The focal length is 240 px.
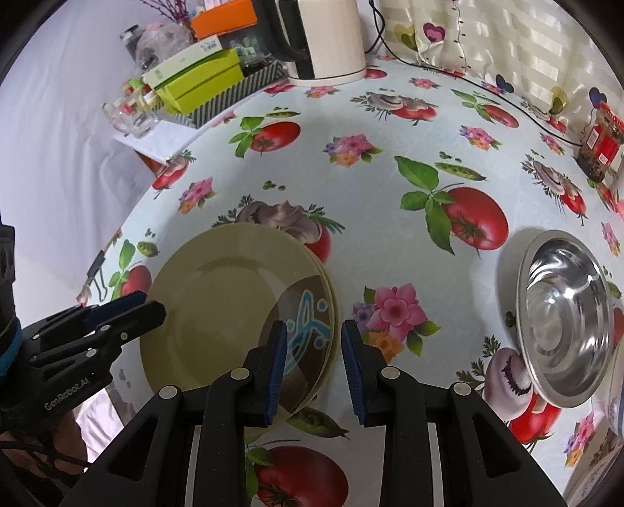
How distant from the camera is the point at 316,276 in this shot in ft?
0.46

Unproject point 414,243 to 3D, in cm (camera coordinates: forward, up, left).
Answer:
(17.1, 1.7, -7.8)

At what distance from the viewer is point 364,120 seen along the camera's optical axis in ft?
0.82

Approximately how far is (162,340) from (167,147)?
373 millimetres

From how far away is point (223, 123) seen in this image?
0.32 m

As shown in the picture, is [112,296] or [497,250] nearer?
[497,250]

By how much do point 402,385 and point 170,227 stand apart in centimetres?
26.8

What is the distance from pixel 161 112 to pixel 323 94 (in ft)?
1.45

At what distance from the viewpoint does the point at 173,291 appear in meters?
0.16

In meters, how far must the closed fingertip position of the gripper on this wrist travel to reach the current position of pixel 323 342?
0.01

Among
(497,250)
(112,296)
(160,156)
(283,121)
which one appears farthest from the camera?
(160,156)

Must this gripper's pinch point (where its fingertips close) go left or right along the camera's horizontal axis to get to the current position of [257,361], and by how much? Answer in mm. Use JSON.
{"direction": "left", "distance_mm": 22}

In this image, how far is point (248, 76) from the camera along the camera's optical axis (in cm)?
36.5

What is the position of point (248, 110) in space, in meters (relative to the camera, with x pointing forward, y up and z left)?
(0.319, 0.249, 0.101)

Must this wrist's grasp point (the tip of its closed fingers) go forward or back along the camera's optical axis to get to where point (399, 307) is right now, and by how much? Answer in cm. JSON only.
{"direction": "forward", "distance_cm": 2.4}

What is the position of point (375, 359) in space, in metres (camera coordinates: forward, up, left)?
(0.085, -0.036, -0.025)

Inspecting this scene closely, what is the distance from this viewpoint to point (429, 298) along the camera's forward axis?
0.496 feet

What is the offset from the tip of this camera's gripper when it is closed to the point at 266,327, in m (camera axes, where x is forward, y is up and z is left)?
(0.008, 0.000, 0.028)

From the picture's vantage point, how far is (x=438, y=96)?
0.26m

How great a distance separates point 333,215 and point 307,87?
11.45 inches

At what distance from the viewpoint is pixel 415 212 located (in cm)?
18.2

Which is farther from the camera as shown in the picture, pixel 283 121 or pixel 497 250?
pixel 283 121

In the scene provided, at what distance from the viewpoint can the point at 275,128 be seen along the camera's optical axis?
276 mm

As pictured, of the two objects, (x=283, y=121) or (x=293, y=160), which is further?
(x=283, y=121)

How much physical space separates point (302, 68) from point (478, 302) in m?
0.40

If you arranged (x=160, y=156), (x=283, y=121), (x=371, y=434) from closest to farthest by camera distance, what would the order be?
(x=371, y=434), (x=283, y=121), (x=160, y=156)

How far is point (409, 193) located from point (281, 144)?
15.8 centimetres
